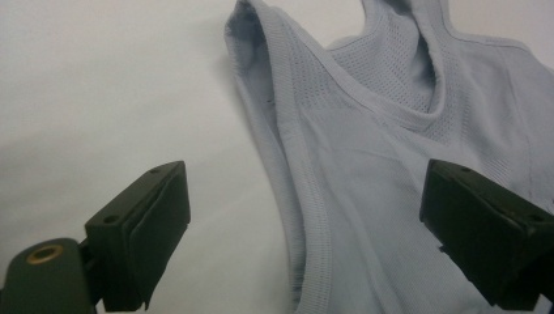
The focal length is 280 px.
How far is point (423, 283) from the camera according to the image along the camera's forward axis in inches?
6.88

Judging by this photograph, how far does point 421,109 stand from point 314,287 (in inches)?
6.33

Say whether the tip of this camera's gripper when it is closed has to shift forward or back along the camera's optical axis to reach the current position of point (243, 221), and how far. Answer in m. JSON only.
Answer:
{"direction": "forward", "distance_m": 0.049}

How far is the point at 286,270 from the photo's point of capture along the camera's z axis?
0.520 feet

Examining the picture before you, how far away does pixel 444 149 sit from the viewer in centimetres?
21.6

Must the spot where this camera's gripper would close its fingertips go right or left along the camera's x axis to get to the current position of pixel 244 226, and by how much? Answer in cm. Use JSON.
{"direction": "left", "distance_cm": 2.8}

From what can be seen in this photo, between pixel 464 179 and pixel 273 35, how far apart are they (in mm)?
136

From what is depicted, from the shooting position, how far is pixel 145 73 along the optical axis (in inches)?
7.07

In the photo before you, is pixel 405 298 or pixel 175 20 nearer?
pixel 405 298

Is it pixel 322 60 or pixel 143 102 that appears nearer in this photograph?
pixel 143 102

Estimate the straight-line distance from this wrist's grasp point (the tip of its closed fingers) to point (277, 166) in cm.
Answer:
6.6

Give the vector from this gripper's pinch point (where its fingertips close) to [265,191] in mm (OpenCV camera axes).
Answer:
(-16, 13, 58)

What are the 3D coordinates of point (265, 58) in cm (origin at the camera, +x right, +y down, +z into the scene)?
(-0.8, -6.7, 19.2)

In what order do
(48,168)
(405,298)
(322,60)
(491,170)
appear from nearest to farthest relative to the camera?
1. (48,168)
2. (405,298)
3. (322,60)
4. (491,170)

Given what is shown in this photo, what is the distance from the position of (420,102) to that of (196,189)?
0.608 ft

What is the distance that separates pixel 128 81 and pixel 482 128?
0.879ft

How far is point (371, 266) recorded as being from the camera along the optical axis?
0.170 metres

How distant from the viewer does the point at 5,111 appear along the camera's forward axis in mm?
152

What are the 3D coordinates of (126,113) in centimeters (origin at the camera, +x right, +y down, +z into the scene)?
(-9.0, -2.6, 16.8)

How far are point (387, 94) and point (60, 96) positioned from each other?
0.220 metres

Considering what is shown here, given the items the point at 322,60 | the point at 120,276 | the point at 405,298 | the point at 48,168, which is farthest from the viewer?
the point at 322,60

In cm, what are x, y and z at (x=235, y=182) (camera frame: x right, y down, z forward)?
(-2.5, 1.5, 16.9)

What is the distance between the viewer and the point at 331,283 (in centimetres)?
16.0

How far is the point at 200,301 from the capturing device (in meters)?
0.143

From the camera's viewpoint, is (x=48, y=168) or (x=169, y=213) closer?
(x=169, y=213)

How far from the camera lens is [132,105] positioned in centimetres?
17.0

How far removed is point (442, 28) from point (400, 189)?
178 millimetres
